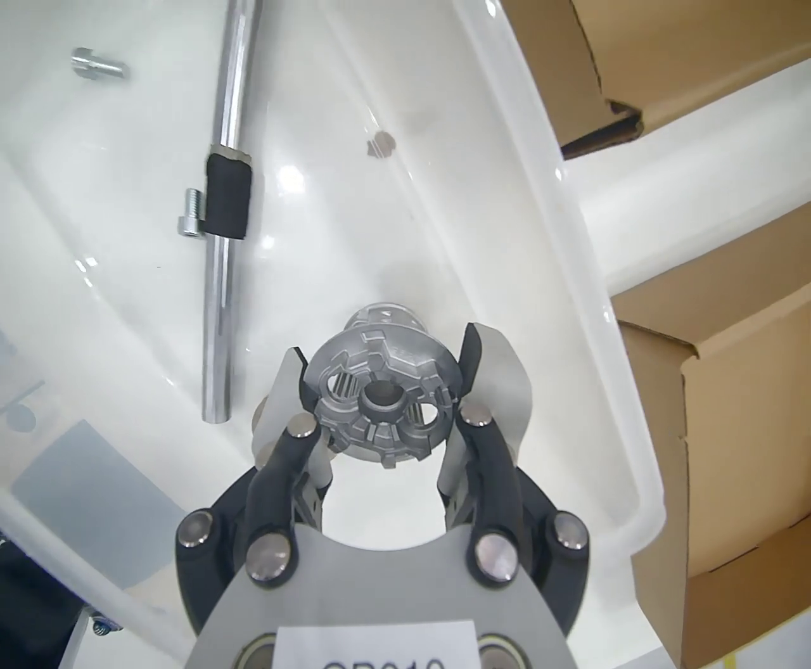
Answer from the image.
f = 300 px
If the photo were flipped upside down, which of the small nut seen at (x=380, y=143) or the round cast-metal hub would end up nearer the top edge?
the round cast-metal hub
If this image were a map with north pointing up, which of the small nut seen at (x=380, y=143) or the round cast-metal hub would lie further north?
the small nut
